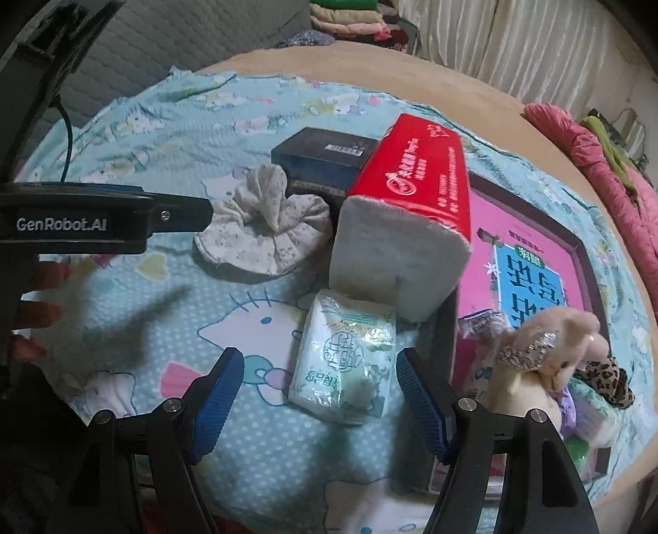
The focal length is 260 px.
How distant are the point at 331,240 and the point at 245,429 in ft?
0.517

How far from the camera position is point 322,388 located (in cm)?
13.3

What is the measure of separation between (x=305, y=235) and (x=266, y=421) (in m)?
0.134

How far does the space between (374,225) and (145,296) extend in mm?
172

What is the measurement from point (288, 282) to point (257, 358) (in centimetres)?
6.3

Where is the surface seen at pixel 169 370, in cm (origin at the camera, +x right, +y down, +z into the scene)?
(-10.2, 6.5, 13.7)

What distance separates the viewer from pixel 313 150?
0.637 feet

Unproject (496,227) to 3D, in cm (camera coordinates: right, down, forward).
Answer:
(18.6, -4.6, 24.8)

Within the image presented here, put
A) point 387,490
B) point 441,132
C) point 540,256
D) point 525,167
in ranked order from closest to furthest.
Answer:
1. point 387,490
2. point 441,132
3. point 540,256
4. point 525,167

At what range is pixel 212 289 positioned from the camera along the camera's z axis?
18.2cm

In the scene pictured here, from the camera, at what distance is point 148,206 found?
7.1 centimetres

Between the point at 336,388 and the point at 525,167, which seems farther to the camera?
the point at 525,167

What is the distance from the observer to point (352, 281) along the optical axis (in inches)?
6.78

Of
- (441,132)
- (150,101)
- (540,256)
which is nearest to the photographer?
(441,132)

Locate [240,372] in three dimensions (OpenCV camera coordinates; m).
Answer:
(-0.041, 0.049, 0.110)

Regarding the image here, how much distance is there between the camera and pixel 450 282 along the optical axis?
14.0 cm

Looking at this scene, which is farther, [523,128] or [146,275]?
[523,128]

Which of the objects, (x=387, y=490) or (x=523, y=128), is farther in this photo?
(x=523, y=128)

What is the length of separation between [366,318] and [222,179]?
0.211 m

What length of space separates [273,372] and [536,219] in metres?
0.344

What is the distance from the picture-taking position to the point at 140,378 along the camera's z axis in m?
0.130

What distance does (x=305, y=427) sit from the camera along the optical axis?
0.131 metres

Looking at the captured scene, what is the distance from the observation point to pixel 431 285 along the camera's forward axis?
5.82 inches
